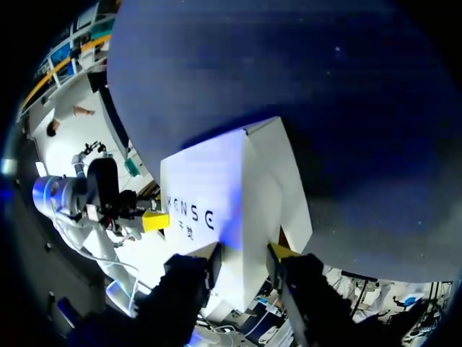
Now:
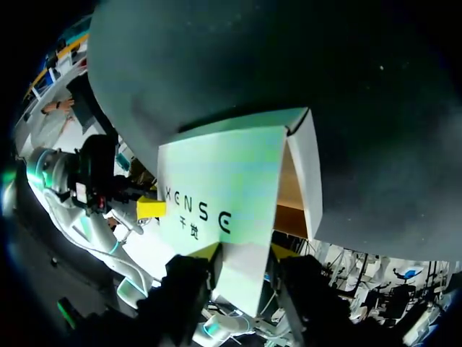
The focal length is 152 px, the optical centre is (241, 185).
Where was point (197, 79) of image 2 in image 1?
[189, 85]
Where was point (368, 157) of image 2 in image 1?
[344, 151]
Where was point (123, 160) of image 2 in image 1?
[132, 166]
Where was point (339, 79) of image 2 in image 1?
[300, 71]
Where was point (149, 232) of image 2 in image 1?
[146, 237]
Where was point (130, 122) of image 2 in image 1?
[138, 125]
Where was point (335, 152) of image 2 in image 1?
[307, 149]
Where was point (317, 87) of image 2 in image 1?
[280, 82]
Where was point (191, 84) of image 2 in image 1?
[185, 89]
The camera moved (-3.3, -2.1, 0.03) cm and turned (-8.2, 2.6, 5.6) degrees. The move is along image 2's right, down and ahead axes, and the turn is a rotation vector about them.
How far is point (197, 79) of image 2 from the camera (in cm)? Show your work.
Same point in image 1: (189, 85)
Lens distortion: too large to triangulate
Depth by eye ≈ 11.6 cm
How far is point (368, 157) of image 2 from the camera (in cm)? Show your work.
Same point in image 1: (344, 151)
Lens distortion: too large to triangulate
Depth by eye ≈ 8.5 cm
